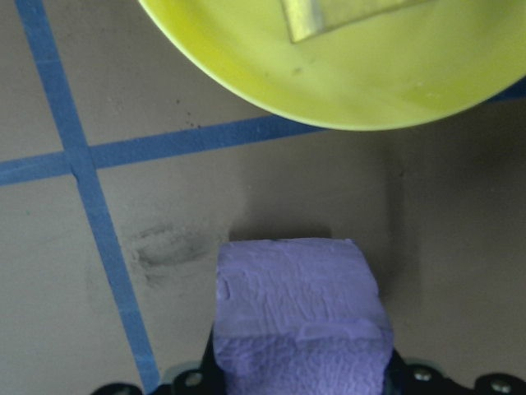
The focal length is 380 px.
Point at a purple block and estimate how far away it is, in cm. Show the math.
Pixel: (302, 327)
Edges: (216, 316), (386, 316)
Span in pixels = 386 - 216 = 170 px
Physical span ≈ 5.6 cm
Distance = focal length × physical span / span in pixels = 380 × 5.6 / 170 = 12.5 cm
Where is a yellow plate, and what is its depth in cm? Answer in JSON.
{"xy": [415, 65], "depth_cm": 14.5}
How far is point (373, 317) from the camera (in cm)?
12.6
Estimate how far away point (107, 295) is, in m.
0.18
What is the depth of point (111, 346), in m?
0.19
